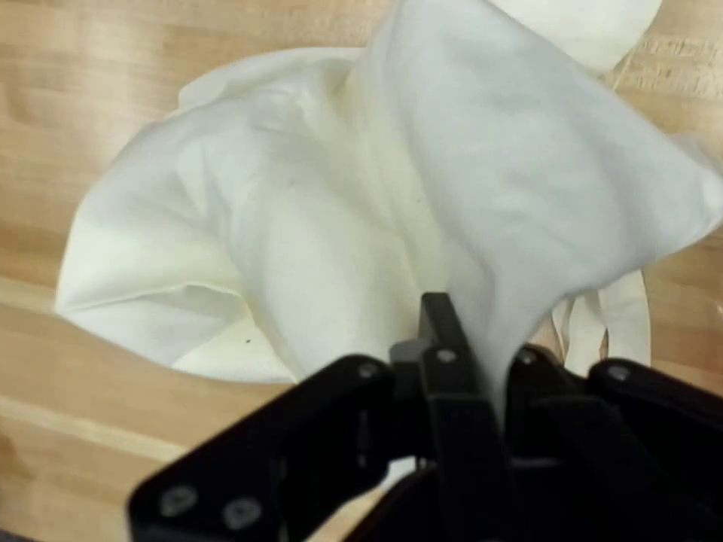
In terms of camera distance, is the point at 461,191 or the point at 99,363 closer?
the point at 461,191

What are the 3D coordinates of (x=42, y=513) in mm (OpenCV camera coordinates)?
(-336, 256, 580)

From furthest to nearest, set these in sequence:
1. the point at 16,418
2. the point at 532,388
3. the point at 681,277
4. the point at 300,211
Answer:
the point at 16,418, the point at 681,277, the point at 300,211, the point at 532,388

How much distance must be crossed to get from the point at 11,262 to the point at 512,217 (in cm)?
43.1

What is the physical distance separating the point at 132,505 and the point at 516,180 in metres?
0.13

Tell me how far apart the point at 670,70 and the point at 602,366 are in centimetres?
23.3

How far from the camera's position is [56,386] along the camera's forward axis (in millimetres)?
490

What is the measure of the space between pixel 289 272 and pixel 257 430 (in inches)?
3.50

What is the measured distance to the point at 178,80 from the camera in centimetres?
34.6

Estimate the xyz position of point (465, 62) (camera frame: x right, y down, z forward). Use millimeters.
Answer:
(32, -65, 172)

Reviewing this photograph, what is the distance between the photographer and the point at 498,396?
0.411ft

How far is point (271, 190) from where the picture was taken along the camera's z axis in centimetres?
18.7

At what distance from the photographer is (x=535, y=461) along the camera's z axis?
96mm

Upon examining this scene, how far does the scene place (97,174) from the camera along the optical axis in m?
0.39

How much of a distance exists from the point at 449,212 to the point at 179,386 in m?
0.36

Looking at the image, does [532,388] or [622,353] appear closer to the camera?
[532,388]

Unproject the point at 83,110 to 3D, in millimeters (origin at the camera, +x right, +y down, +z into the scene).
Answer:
(-187, -108, 369)

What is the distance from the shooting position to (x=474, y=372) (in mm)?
122

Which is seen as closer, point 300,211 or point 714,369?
point 300,211

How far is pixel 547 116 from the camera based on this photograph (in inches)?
6.35

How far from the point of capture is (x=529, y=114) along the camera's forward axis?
16.3 centimetres

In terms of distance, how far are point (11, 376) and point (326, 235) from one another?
0.46 m

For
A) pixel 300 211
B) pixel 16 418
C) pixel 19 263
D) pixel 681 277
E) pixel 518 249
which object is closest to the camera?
pixel 518 249
